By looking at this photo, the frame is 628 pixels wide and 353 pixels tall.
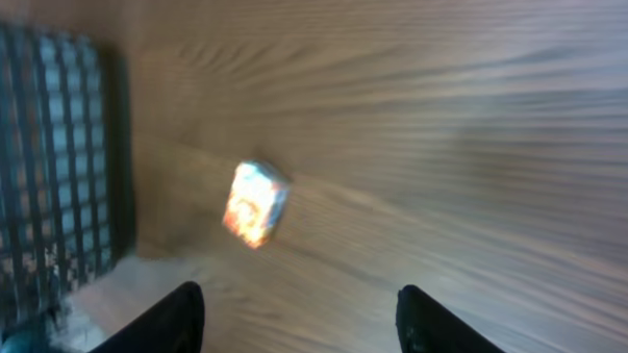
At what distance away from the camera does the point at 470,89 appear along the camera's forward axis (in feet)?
0.773

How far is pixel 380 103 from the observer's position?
0.272 m

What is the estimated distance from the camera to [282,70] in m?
0.320

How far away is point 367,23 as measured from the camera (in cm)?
26.8

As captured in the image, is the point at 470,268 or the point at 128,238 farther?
the point at 128,238

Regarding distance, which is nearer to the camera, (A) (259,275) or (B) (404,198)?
(B) (404,198)

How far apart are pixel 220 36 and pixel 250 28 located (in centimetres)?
4.5

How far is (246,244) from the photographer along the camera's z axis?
1.271 ft

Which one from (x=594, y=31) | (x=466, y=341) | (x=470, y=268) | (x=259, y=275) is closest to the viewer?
(x=466, y=341)

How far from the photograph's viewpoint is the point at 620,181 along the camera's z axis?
0.201m

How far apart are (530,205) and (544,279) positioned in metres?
0.051

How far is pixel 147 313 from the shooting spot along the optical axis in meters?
0.072

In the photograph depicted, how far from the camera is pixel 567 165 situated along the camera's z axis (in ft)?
0.698

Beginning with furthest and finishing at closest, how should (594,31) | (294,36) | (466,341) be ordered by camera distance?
1. (294,36)
2. (594,31)
3. (466,341)

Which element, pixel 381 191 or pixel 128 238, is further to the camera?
pixel 128 238

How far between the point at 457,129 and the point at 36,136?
1.458 feet

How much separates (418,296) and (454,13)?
0.218 m

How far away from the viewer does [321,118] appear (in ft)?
1.000

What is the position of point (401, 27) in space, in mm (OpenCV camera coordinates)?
(65, -112, 254)

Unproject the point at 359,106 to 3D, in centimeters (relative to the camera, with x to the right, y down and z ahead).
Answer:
(3.8, -5.8, 28.3)

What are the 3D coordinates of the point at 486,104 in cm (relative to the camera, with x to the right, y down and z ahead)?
(11.7, -4.9, 23.2)

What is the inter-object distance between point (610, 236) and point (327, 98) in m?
0.217

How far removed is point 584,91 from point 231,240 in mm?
349
